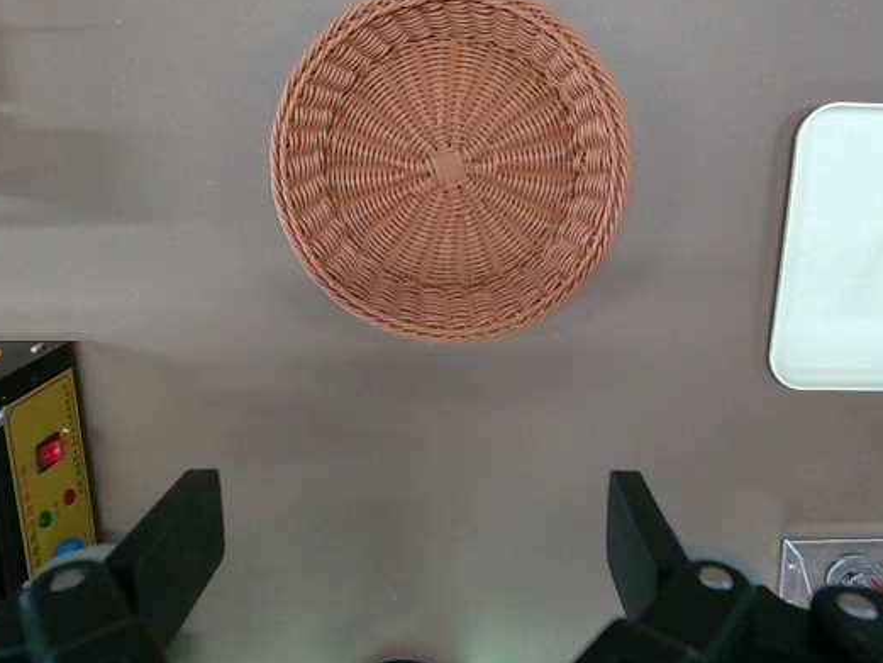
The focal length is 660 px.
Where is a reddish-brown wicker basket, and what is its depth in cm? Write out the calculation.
Pixel: (451, 146)
Endpoints: (272, 160), (627, 160)
Size in the image = 627 - 272 = 355 px
Real size ≈ 28.7 cm
Distance from the camera = focal length · real size / size in the image = 660 · 28.7 / 355 = 53.4 cm
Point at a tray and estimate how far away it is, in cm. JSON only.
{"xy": [868, 163], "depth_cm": 58.4}
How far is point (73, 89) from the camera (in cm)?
57.2
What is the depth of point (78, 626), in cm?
9.5
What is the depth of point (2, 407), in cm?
51.8
